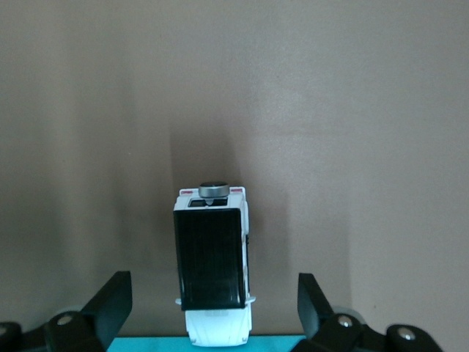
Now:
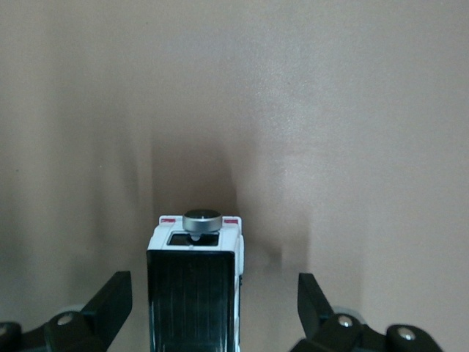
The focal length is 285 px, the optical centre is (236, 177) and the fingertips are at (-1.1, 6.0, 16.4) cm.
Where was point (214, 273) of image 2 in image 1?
[225, 225]
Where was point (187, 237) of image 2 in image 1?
[203, 202]
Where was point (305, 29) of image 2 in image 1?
[289, 32]
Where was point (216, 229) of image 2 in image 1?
[225, 195]
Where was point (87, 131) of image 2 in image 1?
[117, 126]
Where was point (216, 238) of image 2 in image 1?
[225, 201]
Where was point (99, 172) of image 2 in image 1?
[128, 158]
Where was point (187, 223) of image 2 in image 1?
[202, 191]
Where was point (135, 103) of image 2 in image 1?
[154, 101]
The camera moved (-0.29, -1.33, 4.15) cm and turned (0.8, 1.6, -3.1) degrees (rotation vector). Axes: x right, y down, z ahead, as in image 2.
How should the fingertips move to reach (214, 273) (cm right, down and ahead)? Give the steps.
In image 1: (225, 225)
Lens distortion: small
With the camera's turn undone = (225, 225) rotated by (-0.8, -1.6, 3.1) degrees = (214, 228)
Shift in y = 228 - 273 = -45 px
Pixels from centre = 228 - 177 = 51 px
Depth = (focal length * move down - pixels from centre * move ahead) / shift = (285 * (-1.33) - 51 * 4.15) / (-45) = (-379.05 - 211.65) / (-45) = -590.7 / (-45) = 13.1 cm
Right of the camera = (x - centre x) * depth / focal length = (214 - 236) * 13.1 / 285 = -1.0 cm
Down from the camera = (y - centre y) * depth / focal length = (273 - 177) * 13.1 / 285 = 4.4 cm
From the fingertips = (right, down, depth) - fingertips = (-1.0, 4.4, 13.1) - (-1.1, 6.0, 16.4) = (0.1, -1.6, -3.3) cm
Is that point where the fingertips would close? no
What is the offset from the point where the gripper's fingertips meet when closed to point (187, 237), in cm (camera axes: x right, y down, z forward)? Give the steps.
In image 1: (203, 202)
Lens distortion: small
With the camera's turn undone = (203, 202) rotated by (-0.8, -1.6, 3.1) degrees = (193, 204)
Shift in y = 204 - 237 = -33 px
Pixels from centre = 204 - 177 = 27 px
Depth = (focal length * move down - pixels from centre * move ahead) / shift = (285 * (-1.33) - 27 * 4.15) / (-33) = (-379.05 - 112.05) / (-33) = -491.1 / (-33) = 14.9 cm
Right of the camera = (x - centre x) * depth / focal length = (187 - 236) * 14.9 / 285 = -2.6 cm
Down from the camera = (y - centre y) * depth / focal length = (237 - 177) * 14.9 / 285 = 3.1 cm
From the fingertips = (right, down, depth) - fingertips = (-2.6, 3.1, 14.9) - (-1.1, 6.0, 16.4) = (-1.5, -2.9, -1.5) cm
Is that point where the fingertips would close? no
